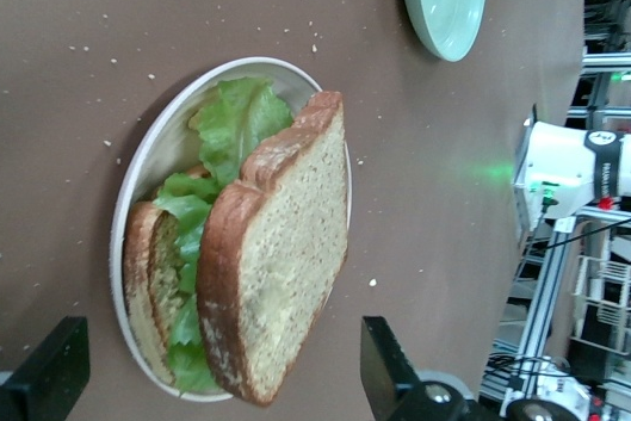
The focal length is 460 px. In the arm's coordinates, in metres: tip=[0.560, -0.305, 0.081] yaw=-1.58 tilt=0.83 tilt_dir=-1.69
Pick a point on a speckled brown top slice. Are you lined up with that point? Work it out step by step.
Speckled brown top slice: pixel (282, 241)
Where the gripper would land, going straight down: (130, 278)
Error right in the picture ≈ 0.045 m
Error up in the picture ≈ 0.015 m
Picture right, in the arm's axes = (cos(yaw), sin(yaw)) = (cos(-1.58), sin(-1.58)) = (-0.009, -1.000)
Picture up, in the arm's axes = (-sin(yaw), cos(yaw)) = (1.000, -0.009)
Move = error right × picture right + error up × picture up = 0.045 × (-0.009, -1.000) + 0.015 × (1.000, -0.009) = (0.015, -0.045) m
New position = tip + move = (0.560, -0.305) + (0.015, -0.045) = (0.575, -0.350) m
Length of the move = √(0.015² + (-0.045)²) = 0.047 m
Lined up (within 0.02 m)? 0.047 ≥ 0.02, so no
